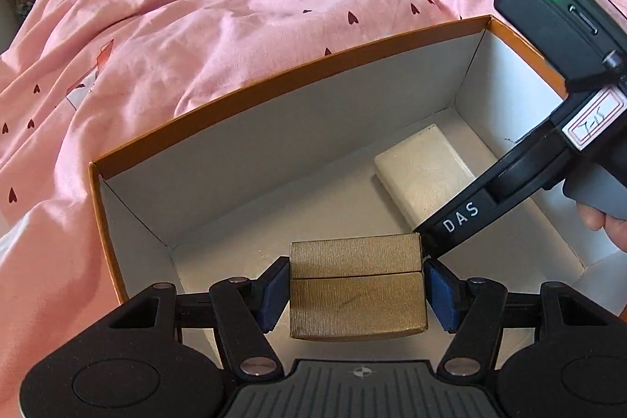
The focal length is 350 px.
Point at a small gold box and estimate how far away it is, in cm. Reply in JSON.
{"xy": [359, 288], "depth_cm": 13.3}
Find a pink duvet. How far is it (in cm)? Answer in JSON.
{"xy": [165, 11], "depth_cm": 35.3}
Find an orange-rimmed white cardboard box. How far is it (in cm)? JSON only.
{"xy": [211, 195], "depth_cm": 21.8}
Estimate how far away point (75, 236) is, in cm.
20.0
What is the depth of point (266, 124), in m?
0.197
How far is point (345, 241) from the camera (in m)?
0.141
